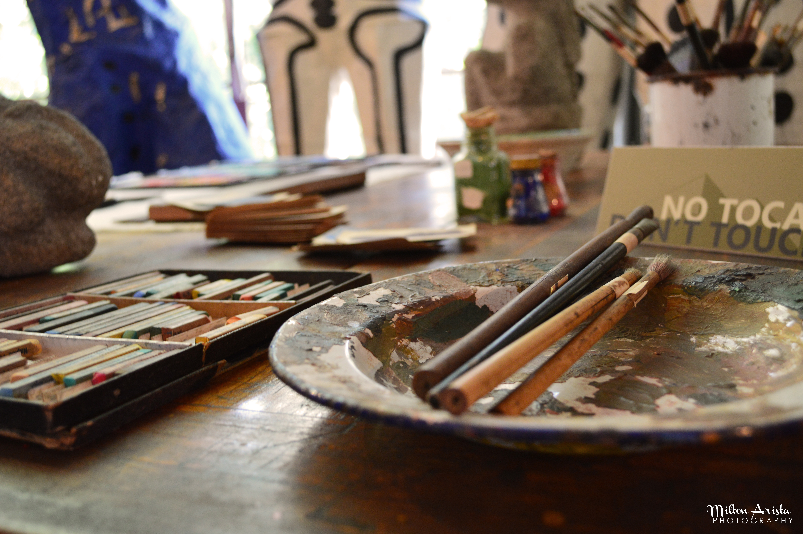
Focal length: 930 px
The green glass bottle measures 53 mm across.
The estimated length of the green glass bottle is 108 mm.
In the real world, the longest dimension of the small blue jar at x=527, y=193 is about 63 mm.
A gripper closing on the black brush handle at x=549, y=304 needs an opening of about 8 mm.
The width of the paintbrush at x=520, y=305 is 9 mm.
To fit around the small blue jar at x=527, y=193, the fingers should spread 34 mm.
